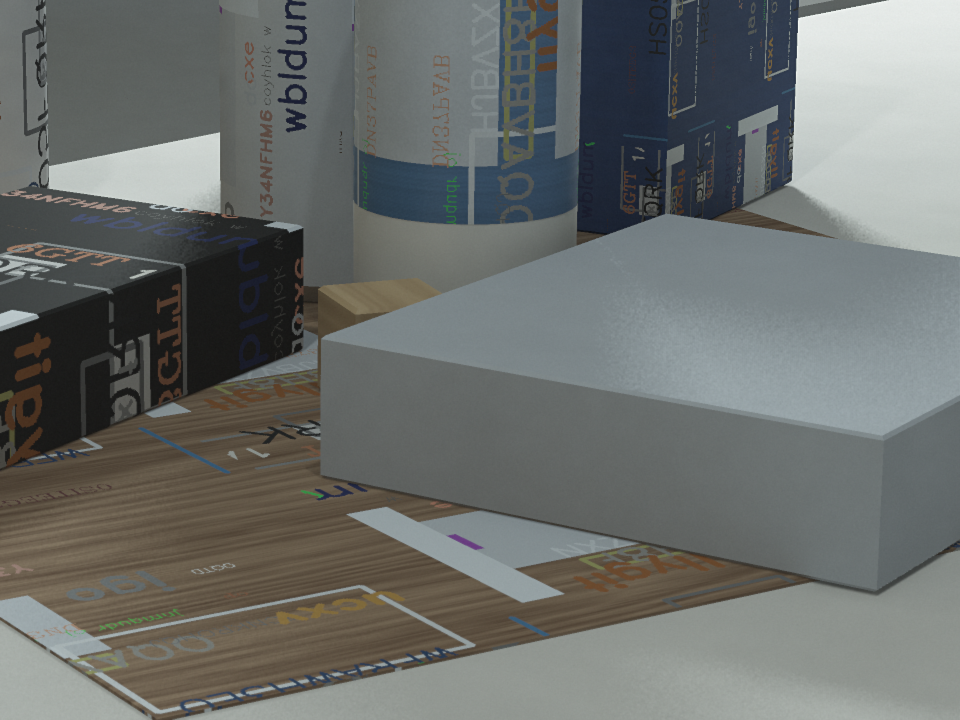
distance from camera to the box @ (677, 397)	72.9 cm.
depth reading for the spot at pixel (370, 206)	88.0 cm.
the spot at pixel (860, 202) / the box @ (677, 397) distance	37.6 cm.
